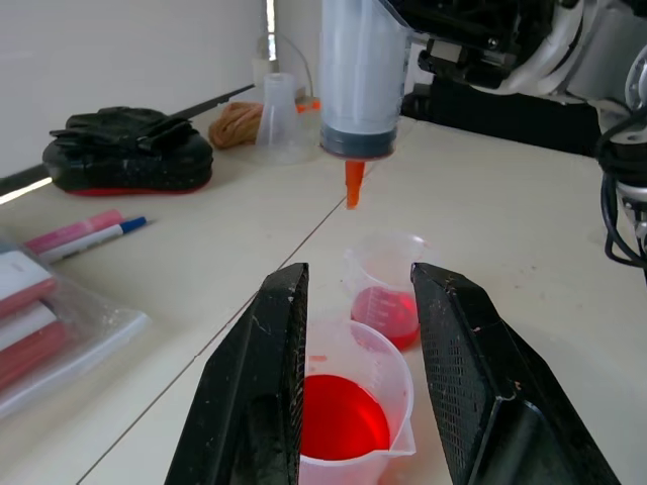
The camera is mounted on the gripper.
[INFO] black case (x, y): <126, 153>
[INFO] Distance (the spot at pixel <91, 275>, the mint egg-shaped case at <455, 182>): No mint egg-shaped case in this image
